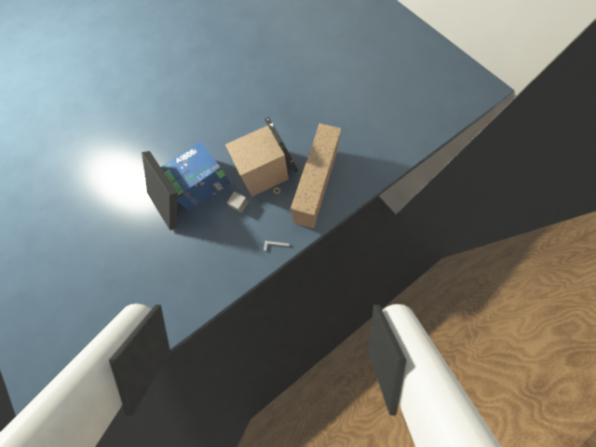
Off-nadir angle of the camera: 17°
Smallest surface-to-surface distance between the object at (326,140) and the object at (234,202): 103 mm
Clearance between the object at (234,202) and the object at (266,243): 78 mm
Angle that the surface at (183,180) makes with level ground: 0°
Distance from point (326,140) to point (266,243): 224 mm
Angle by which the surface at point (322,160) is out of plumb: 90°
